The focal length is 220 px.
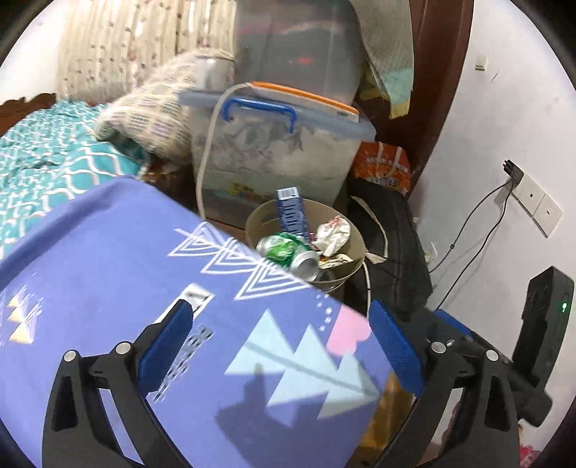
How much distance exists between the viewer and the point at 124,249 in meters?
0.279

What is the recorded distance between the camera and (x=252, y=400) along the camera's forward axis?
0.172 metres

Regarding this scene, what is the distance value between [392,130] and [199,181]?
3.373ft

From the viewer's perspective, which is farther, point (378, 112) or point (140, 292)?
point (378, 112)

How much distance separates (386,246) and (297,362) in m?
0.600

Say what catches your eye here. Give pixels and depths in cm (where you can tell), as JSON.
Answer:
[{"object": "pillow", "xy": [151, 111], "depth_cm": 43.7}, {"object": "purple patterned cover", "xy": [107, 288], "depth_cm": 22.6}, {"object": "can", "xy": [288, 252], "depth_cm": 35.0}, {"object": "teal patterned bedspread", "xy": [47, 172]}, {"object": "wrappers", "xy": [332, 234], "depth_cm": 42.0}, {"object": "carton", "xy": [291, 212], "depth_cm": 39.6}]

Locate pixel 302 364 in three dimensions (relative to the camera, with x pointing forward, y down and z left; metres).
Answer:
(0.207, 0.128, -0.021)

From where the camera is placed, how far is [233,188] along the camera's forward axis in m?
0.558

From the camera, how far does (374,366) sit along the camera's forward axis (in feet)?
0.693

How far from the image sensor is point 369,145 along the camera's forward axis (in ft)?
3.339

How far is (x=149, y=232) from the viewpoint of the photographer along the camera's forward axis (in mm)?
315

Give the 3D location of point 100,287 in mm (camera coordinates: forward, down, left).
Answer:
(223, 61, 248)

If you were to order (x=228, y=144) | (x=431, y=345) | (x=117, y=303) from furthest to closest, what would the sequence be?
1. (x=228, y=144)
2. (x=117, y=303)
3. (x=431, y=345)

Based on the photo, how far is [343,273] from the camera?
1.139 feet

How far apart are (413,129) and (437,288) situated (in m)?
0.805

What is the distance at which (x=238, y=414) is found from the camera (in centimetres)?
15.9

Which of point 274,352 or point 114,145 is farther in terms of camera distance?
point 114,145

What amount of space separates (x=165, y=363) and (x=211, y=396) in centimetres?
13.4
